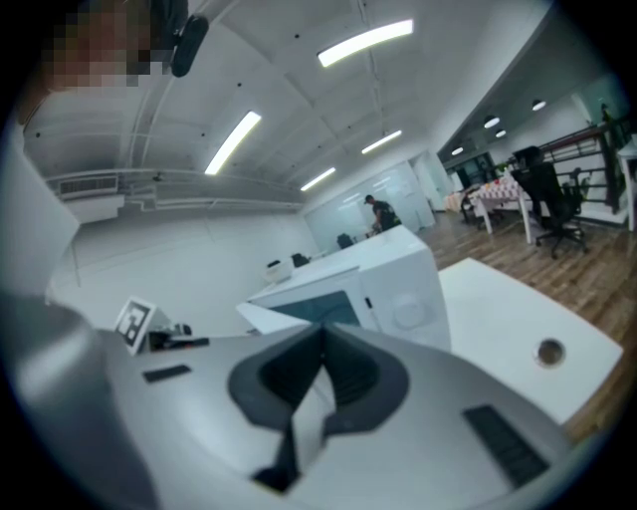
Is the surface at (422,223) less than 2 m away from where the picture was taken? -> No.
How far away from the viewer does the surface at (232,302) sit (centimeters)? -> Approx. 274.3 cm.
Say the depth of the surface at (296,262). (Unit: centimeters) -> Approx. 372.1 cm.
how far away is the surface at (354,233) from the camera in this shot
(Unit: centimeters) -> Approx. 533.7 cm.
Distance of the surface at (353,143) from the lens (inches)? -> Approx. 171.9 in.
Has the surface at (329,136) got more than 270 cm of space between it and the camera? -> Yes.
